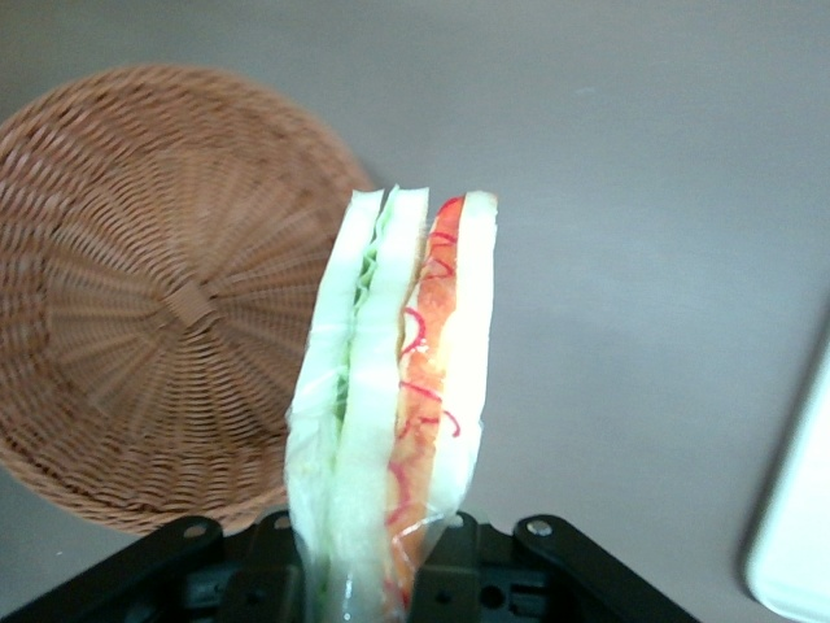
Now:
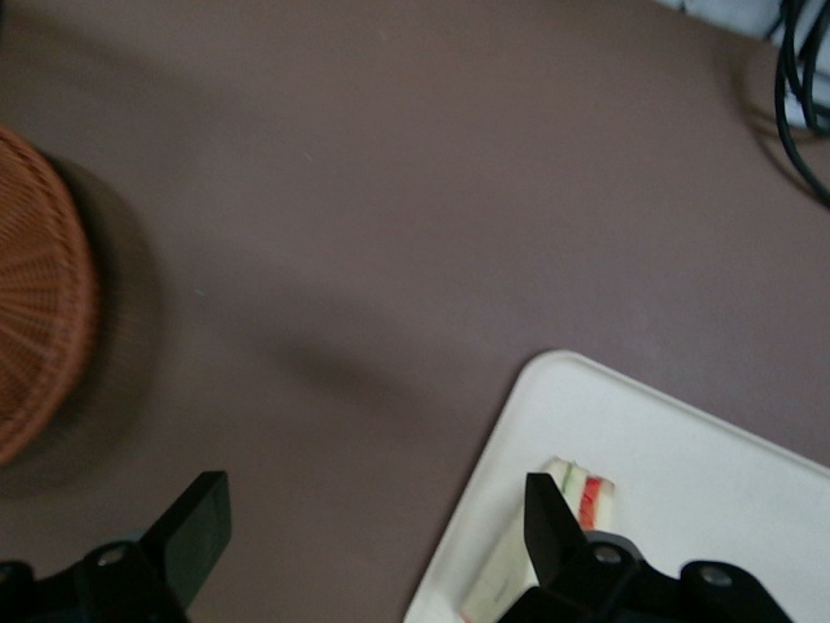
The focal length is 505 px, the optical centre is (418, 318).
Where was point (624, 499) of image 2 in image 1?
out of view
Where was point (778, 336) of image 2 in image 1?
out of view
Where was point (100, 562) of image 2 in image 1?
on the gripper
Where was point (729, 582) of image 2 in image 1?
on the gripper
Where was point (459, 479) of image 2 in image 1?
[782, 414]
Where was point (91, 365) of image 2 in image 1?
hidden
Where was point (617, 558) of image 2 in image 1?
on the gripper
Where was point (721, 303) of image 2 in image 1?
out of view
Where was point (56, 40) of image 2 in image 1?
out of view
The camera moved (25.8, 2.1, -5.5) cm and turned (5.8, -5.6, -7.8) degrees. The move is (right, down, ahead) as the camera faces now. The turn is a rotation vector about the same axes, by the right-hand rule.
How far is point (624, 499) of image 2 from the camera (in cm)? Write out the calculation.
Match in image 1: out of view, so can't triangulate
Depth by eye ≈ 37.3 cm
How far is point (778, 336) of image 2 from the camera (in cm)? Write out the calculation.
Match in image 1: out of view, so can't triangulate
Depth by eye ≈ 36.7 cm
